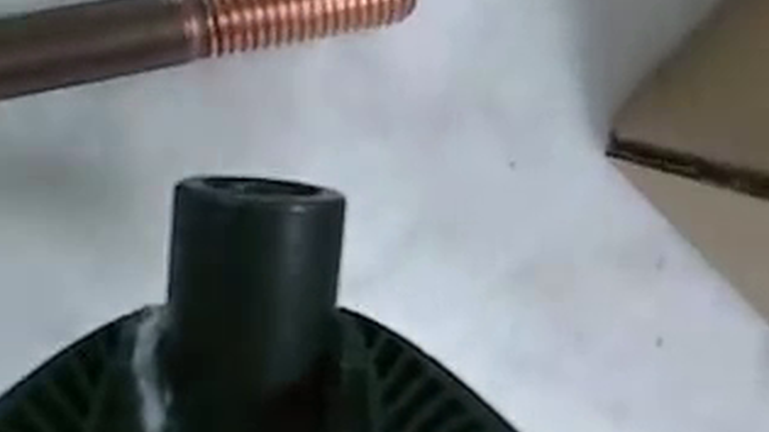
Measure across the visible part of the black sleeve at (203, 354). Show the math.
True size ≈ 2.3 cm
Edge pixels: (133, 353), (335, 357)
Size in the image = √((335 - 133)² + (357 - 353)²) = 202 px
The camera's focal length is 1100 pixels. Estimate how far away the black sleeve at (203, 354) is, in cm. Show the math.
Distance = focal length × true size / size in the image = 1100 × 2.3 / 202 = 12.5 cm
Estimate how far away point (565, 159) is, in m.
0.158
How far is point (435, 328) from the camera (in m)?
0.157
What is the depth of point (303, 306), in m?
0.117
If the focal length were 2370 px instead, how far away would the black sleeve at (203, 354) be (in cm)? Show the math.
Distance = focal length × true size / size in the image = 2370 × 2.3 / 202 = 27.0 cm
